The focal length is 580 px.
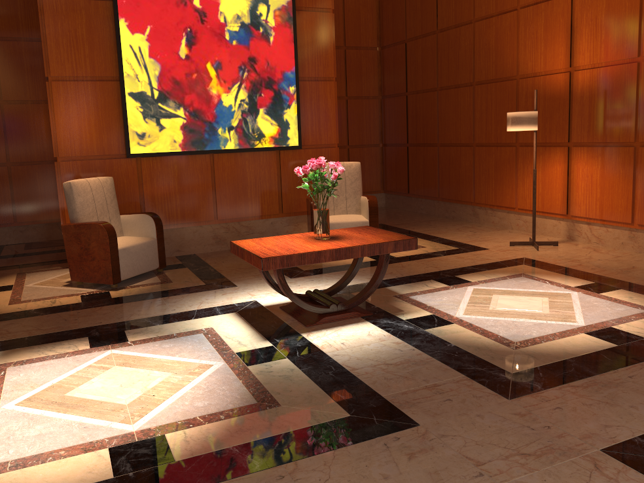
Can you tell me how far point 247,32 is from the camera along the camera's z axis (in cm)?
638

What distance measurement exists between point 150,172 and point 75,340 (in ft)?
9.10

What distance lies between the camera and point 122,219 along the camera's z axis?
5768 millimetres

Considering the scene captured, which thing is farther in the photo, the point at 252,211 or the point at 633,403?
the point at 252,211

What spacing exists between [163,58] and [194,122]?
0.73m

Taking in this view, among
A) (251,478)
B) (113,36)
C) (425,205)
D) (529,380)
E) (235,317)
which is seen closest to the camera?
(251,478)

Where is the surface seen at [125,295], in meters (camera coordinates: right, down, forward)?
(-1.68, 0.46, 4.95)

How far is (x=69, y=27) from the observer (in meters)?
5.70

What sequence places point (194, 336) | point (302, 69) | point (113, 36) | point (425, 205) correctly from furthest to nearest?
point (425, 205) > point (302, 69) > point (113, 36) > point (194, 336)

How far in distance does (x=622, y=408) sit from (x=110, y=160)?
5.19m

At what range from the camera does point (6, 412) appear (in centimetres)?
286

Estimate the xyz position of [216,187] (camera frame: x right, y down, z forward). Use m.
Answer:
(-1.20, -0.61, 6.57)

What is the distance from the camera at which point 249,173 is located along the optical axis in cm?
671

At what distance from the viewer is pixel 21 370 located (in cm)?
339

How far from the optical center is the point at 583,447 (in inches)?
93.1

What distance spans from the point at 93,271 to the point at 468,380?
11.8 ft

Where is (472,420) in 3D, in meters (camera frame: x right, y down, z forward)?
(0.67, 0.80, 2.62)

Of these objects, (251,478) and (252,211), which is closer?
(251,478)

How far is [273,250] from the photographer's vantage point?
152 inches

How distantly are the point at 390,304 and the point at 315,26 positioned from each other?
389 centimetres

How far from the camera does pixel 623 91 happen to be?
5659 millimetres

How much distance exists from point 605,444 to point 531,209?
4912 millimetres

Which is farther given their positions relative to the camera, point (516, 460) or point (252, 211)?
point (252, 211)
